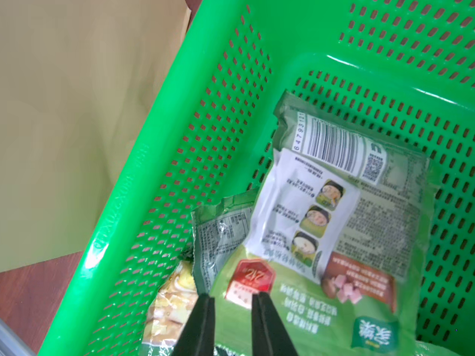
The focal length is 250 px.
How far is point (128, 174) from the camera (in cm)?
13.0
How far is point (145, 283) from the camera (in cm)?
16.6
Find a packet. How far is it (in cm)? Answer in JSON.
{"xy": [333, 248], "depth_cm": 15.0}
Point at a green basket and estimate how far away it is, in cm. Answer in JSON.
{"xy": [446, 45], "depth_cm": 15.6}
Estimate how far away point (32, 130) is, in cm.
12.8
